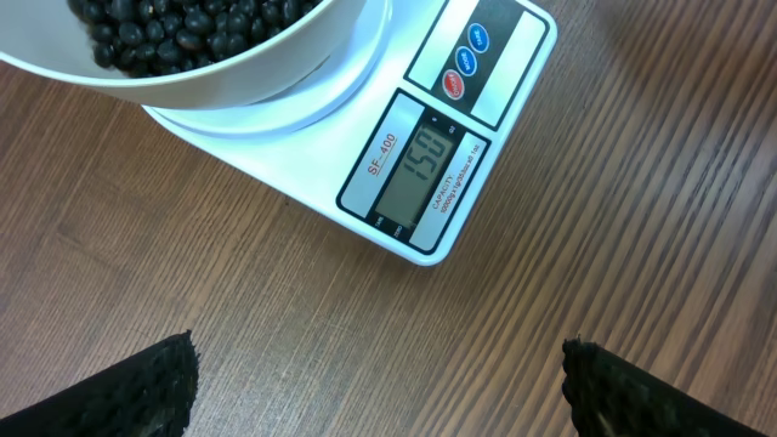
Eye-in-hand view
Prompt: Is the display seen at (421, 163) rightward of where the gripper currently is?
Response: Yes

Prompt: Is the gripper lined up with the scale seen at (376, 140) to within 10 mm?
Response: No

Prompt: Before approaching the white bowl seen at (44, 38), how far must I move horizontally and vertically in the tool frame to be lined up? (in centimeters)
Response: It's 13.2 cm to the left and 6.9 cm up in the gripper's frame.

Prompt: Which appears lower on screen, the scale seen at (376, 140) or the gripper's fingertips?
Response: In the picture, the gripper's fingertips appear lower than the scale seen at (376, 140).

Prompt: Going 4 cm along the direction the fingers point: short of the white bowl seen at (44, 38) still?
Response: Yes

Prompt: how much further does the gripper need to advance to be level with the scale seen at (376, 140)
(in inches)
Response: 4.9 in or so.

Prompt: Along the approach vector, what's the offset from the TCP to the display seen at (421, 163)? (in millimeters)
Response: Still 122 mm.

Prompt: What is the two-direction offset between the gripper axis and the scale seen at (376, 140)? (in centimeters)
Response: In the tool frame, pointing the fingers straight at the scale seen at (376, 140) calls for a shift of 0.6 cm to the left and 2.1 cm up.

